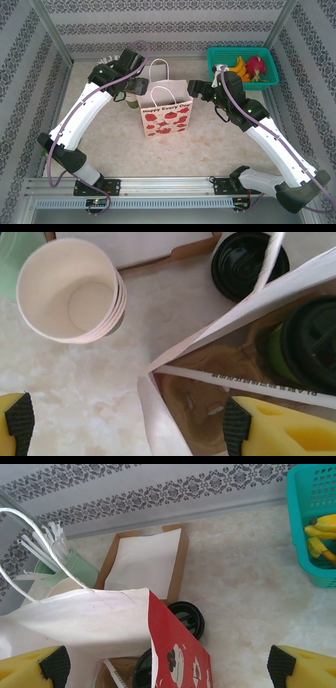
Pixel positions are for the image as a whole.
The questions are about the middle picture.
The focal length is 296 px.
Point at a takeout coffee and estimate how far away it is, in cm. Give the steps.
Location: (324, 345)
Opposite edges: (324, 296), (324, 392)
Size in the image = 392 − 296 = 96 px
Real size ≈ 8.2 cm
Depth = focal length × real size ÷ size in the image = 296 × 8.2 ÷ 96 = 25.3 cm
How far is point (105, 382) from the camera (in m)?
0.384
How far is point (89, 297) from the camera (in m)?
0.351
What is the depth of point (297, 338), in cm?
25.1
